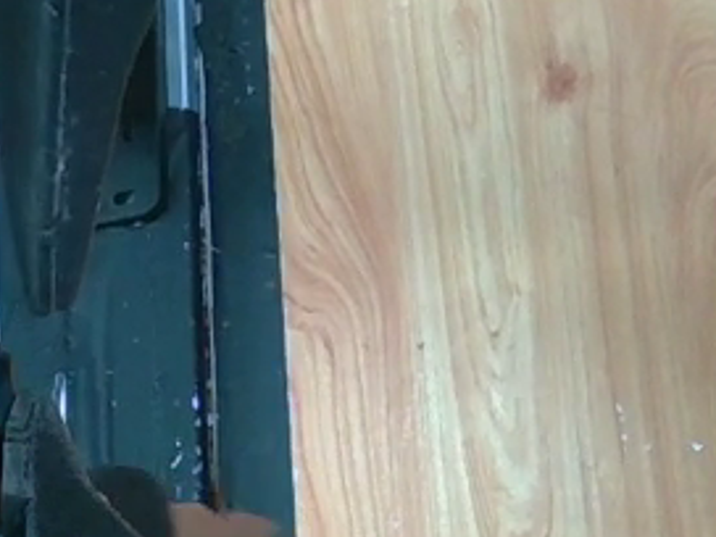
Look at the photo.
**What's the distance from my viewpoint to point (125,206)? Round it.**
50 cm

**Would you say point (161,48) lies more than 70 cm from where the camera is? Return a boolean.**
false

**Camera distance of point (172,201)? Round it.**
50 cm

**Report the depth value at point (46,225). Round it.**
14 cm

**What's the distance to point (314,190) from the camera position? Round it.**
48 cm

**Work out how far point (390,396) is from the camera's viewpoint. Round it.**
45 cm

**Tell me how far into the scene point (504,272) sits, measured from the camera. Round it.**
45 cm

